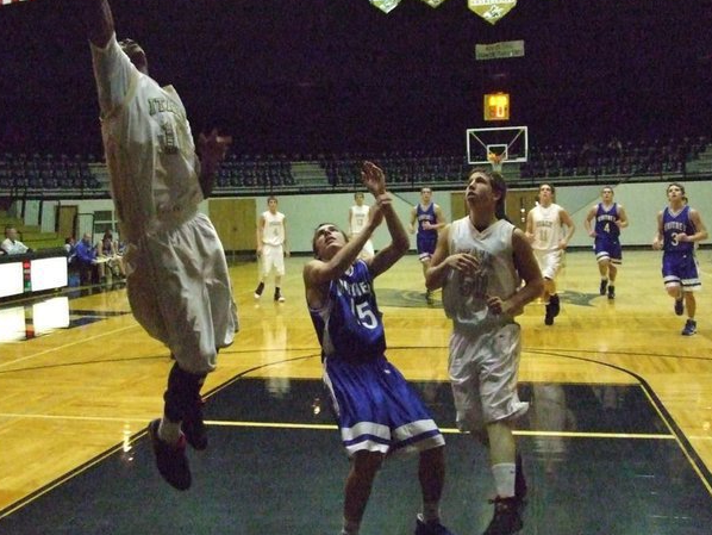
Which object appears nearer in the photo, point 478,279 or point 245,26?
point 478,279

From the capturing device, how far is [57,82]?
870 inches

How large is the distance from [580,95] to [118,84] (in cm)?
2628

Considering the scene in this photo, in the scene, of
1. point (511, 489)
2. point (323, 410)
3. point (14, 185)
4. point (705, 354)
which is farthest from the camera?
point (14, 185)

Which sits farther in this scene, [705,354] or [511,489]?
[705,354]

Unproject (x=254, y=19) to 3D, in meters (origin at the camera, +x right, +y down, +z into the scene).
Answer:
(-2.74, -6.66, 21.06)

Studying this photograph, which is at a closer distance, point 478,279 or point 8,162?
point 478,279

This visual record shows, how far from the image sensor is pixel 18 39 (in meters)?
19.8

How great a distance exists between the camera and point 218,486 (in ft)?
13.6

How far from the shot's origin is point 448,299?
369 cm

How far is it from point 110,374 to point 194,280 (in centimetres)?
482

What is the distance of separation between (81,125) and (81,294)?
1072 centimetres

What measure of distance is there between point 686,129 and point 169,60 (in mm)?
17142

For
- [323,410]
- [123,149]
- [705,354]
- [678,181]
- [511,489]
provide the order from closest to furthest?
[123,149]
[511,489]
[323,410]
[705,354]
[678,181]

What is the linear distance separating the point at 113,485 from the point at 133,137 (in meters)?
2.34

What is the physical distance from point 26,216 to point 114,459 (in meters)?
17.0

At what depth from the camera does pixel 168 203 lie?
8.84 feet

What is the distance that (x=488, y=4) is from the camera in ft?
43.0

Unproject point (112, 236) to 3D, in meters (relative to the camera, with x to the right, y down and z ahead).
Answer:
(-5.68, -0.72, 18.18)

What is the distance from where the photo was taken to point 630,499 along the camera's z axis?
3.89 m

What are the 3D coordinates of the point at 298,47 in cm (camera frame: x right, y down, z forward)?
(-171, -650, 2316)

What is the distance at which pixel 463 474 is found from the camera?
430cm

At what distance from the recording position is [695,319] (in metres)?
9.84
